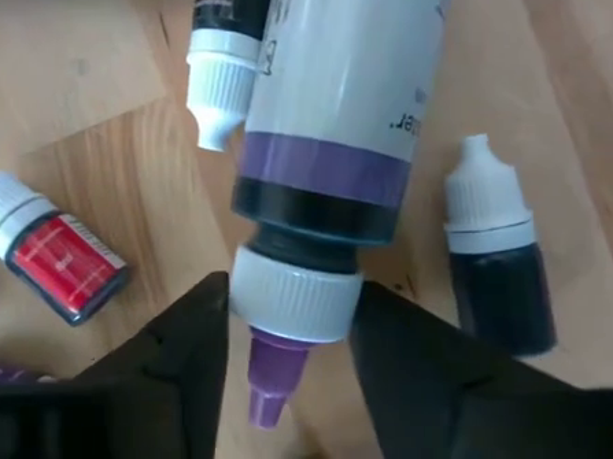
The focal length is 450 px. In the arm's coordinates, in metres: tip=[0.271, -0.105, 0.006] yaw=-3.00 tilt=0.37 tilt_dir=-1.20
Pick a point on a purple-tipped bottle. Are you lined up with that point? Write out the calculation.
Purple-tipped bottle: pixel (338, 89)
Where the gripper would land: (293, 294)
Gap right in the image ≈ 0.009 m
Gap up in the image ≈ 0.041 m
Image right, in the arm's axes = (cos(yaw), sin(yaw)) = (cos(-3.00), sin(-3.00)) = (-0.990, -0.141)
Image up, in the arm's axes = (-sin(yaw), cos(yaw)) = (0.141, -0.990)
Move = gap right × image right + gap up × image up = 0.009 × (-0.990, -0.141) + 0.041 × (0.141, -0.990) = (-0.003, -0.042) m
Goal = tip + move = (0.271, -0.105) + (-0.003, -0.042) = (0.268, -0.147) m
Distance to move = √((-0.003)² + (-0.042)²) = 0.042 m
Lined up (within 0.02 m)? 0.042 ≥ 0.02, so no
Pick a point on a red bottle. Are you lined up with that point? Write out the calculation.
Red bottle: pixel (63, 262)
Where the gripper would land: (293, 294)
Gap right in the image ≈ -0.054 m
Gap up in the image ≈ 0.008 m
Image right, in the arm's axes = (cos(yaw), sin(yaw)) = (cos(-3.00), sin(-3.00)) = (-0.990, -0.141)
Image up, in the arm's axes = (-sin(yaw), cos(yaw)) = (0.141, -0.990)
Move = gap right × image right + gap up × image up = -0.054 × (-0.990, -0.141) + 0.008 × (0.141, -0.990) = (0.055, 0.000) m
Goal = tip + move = (0.271, -0.105) + (0.055, 0.000) = (0.326, -0.105) m
Distance to move = √(0.055² + 0.000²) = 0.055 m
Lined up (within 0.02 m)? 0.055 ≥ 0.02, so no
